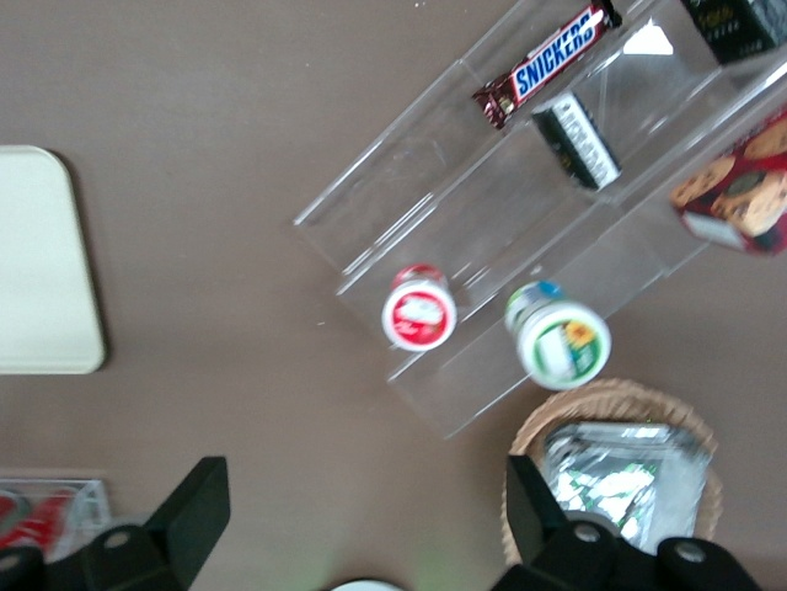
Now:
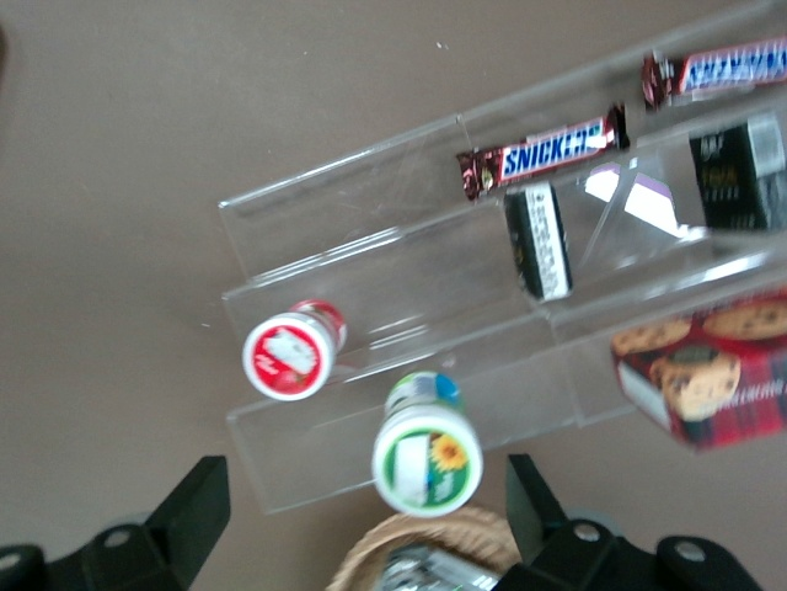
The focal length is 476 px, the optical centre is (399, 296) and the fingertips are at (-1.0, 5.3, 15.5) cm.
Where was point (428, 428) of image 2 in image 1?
[556, 321]
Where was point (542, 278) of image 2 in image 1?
[592, 172]
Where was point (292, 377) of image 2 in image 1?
[429, 329]
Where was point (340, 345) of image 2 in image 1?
[449, 292]
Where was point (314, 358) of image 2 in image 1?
[439, 309]
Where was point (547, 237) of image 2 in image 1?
[584, 136]
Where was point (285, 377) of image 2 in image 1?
[424, 331]
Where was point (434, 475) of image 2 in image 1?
[574, 353]
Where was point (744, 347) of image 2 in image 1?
[785, 158]
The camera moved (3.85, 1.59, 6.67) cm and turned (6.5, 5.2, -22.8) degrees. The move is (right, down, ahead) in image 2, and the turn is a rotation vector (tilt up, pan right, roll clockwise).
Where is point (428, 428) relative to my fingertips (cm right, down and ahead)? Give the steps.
Match in image 1: (556, 321)
Lens distortion: small
With the camera's turn undone = (556, 321) rotated by (-6.5, -5.2, 22.8) degrees = (481, 424)
Disparity in x = 481 − 428 = 53 px
Pixels from centre = 481 − 399 = 82 px
Depth = (focal length × move right − pixels from centre × move ahead) / disparity = (476 × 3.85 − 82 × 6.67) / 53 = (1832.6 − 546.94) / 53 = 1285.66 / 53 = 24.3 cm
Right of the camera = (x − centre x) × depth / focal length = (428 − 399) × 24.3 / 476 = 1.5 cm
Down from the camera = (y − centre y) × depth / focal length = (428 − 296) × 24.3 / 476 = 6.7 cm
Offset = (right, down, depth) − fingertips = (1.5, 6.7, 24.3) − (-1.0, 5.3, 15.5) = (2.5, 1.4, 8.8) cm
Would the fingertips close on that exact spot? no
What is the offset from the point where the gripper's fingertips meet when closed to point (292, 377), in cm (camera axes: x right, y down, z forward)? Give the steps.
Match in image 1: (429, 329)
Lens distortion: small
With the camera's turn undone = (429, 329) rotated by (-6.5, -5.2, 22.8) degrees = (361, 383)
Disparity in x = 361 − 292 = 69 px
Pixels from centre = 361 − 399 = -38 px
Depth = (focal length × move right − pixels from centre × move ahead) / disparity = (476 × 3.85 − (-38) × 6.67) / 69 = (1832.6 − (-253.46)) / 69 = 2086.06 / 69 = 30.2 cm
Right of the camera = (x − centre x) × depth / focal length = (292 − 399) × 30.2 / 476 = -6.8 cm
Down from the camera = (y − centre y) × depth / focal length = (377 − 296) × 30.2 / 476 = 5.1 cm
Offset = (right, down, depth) − fingertips = (-6.8, 5.1, 30.2) − (-1.0, 5.3, 15.5) = (-5.8, -0.2, 14.7) cm
Would the fingertips close on that exact spot? no
